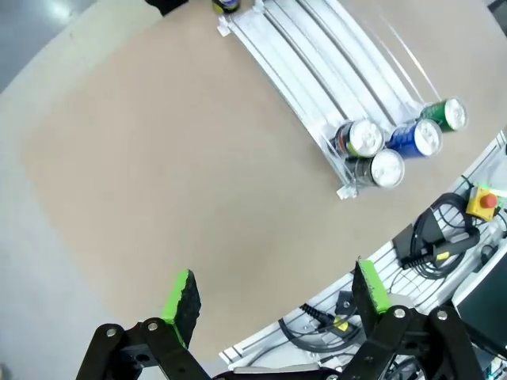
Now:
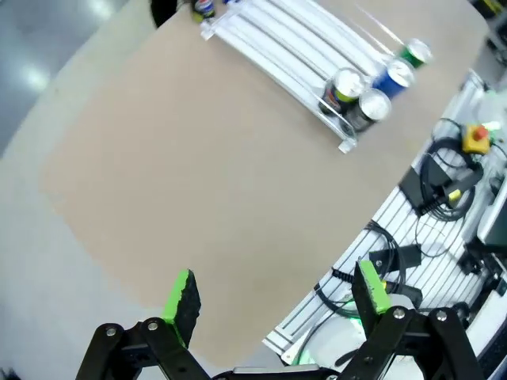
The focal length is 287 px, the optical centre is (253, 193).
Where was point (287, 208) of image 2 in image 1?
[265, 243]
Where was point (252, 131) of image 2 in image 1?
[248, 153]
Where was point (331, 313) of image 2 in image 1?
[286, 340]
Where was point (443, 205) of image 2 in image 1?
[428, 263]
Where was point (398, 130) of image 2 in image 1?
[405, 186]
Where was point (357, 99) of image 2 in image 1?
[368, 158]
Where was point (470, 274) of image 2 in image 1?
hidden
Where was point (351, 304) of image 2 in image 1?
[308, 336]
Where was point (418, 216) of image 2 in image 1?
[400, 267]
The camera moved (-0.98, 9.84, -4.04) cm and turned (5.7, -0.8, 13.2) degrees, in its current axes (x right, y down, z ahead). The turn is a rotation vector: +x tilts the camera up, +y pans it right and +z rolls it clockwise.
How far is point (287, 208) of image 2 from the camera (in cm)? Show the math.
In image 1: (265, 243)
Lens distortion: small
With the camera's turn undone = (265, 243) rotated by (-5.7, 0.8, -13.2) degrees = (284, 268)
Disparity in y = 268 - 208 = 60 px
Pixels from centre = 268 - 193 = 75 px
Depth = (focal length · move down - pixels from centre · move ahead) / disparity = (287 · 9.84 - 75 · (-4.04)) / 60 = (2824.08 - (-303)) / 60 = 3127.08 / 60 = 52.1 cm
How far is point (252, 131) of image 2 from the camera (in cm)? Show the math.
In image 1: (248, 153)
Lens distortion: small
With the camera's turn undone = (248, 153) rotated by (-5.7, 0.8, -13.2) degrees = (246, 183)
Disparity in y = 183 - 131 = 52 px
Pixels from centre = 183 - 193 = -10 px
Depth = (focal length · move down - pixels from centre · move ahead) / disparity = (287 · 9.84 - (-10) · (-4.04)) / 52 = (2824.08 - 40.4) / 52 = 2783.68 / 52 = 53.5 cm
